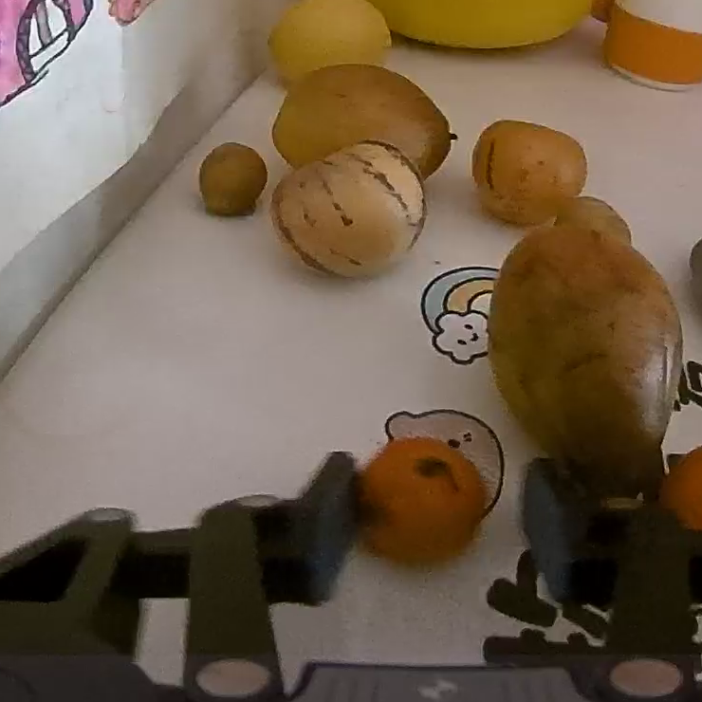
**If the arms must not cross, with one working from the image's left and the other from its right, which object goes to the left arm, the orange-and-white cup or the lemon?**
the lemon

**With a depth crop keeping only points farther than some threshold, which of the small mandarin @ (425, 500) or the lemon could be kept while the other is removed?**
the lemon

**If this photo were rotated 90 degrees clockwise, would the small round brown fruit @ (232, 179) be below or above the striped pepino melon?**
above

**Compared with the striped pepino melon, does the lemon have more room between it and the photo's top edge?**
no

**If you stood behind the lens, would the striped pepino melon be on your right compared to the orange-and-white cup?**
no

**To drag the small round brown fruit @ (232, 179) away from the small mandarin @ (425, 500), should I pull it rightward in the picture?**
no

